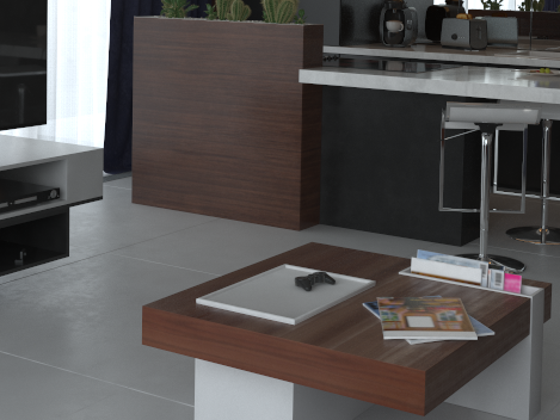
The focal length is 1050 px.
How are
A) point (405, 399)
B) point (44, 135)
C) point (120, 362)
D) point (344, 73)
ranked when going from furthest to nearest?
1. point (44, 135)
2. point (344, 73)
3. point (120, 362)
4. point (405, 399)

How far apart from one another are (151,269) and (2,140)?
0.79 meters

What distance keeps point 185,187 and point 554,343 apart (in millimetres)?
2341

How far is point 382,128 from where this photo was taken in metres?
4.86

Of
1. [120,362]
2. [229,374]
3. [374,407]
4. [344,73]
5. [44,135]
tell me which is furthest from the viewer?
[44,135]

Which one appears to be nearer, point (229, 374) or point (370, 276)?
point (229, 374)

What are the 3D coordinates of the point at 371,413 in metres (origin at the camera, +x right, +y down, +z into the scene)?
(0.25, 0.55, 2.99)

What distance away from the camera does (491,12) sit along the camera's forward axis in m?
6.56

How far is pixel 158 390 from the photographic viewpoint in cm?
315

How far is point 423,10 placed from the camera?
6828 millimetres

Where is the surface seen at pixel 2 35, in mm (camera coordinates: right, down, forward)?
(-1024, -646, 3922)

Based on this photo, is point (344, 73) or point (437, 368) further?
point (344, 73)

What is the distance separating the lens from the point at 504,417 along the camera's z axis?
296 cm

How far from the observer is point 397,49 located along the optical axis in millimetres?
6302

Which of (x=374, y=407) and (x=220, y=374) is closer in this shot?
(x=220, y=374)

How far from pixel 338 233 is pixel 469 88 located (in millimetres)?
1009

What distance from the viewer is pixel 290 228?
503cm

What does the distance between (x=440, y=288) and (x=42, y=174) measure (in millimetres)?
1803

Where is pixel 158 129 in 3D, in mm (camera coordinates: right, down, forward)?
(-615, -409, 5391)

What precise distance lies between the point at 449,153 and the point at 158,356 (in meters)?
1.84

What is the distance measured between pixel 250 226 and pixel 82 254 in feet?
2.85

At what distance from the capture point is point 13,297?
3992 millimetres

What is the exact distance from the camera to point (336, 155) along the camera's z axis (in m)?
5.03
